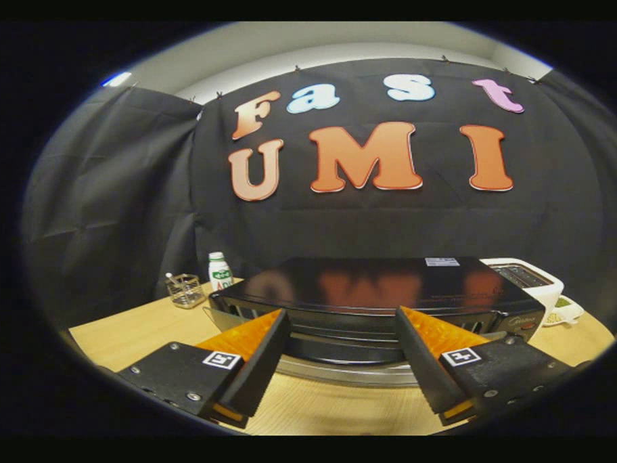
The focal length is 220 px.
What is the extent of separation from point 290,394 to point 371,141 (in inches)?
31.40

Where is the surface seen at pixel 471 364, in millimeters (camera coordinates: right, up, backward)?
(60, -59, -52)

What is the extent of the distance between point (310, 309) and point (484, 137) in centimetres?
80.4

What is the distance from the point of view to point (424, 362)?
0.075 meters

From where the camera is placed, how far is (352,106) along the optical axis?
68.8cm

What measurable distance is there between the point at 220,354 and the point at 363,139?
2.586 feet

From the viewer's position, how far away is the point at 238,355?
0.087 meters

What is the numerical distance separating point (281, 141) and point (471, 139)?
0.715m

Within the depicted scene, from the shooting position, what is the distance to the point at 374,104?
65.3 centimetres

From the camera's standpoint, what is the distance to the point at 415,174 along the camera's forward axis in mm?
642

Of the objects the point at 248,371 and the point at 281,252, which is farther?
the point at 281,252

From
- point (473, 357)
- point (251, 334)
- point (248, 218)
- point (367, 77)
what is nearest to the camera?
point (473, 357)

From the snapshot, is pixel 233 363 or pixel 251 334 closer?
pixel 233 363

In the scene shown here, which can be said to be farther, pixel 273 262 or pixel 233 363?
pixel 273 262

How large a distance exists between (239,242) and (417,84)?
1.069m

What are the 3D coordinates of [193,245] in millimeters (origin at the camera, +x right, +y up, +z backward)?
(-597, -75, -1028)

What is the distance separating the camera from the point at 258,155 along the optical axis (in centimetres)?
88.5

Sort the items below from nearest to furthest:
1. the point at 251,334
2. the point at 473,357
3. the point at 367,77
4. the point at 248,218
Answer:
the point at 473,357
the point at 251,334
the point at 367,77
the point at 248,218

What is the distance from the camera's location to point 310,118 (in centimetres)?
76.5

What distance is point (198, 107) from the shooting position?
1.000 metres

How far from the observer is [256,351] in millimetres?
92

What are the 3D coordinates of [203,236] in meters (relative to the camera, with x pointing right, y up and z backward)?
(-0.548, -0.026, -1.057)

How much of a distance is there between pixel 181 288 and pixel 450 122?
1026 mm
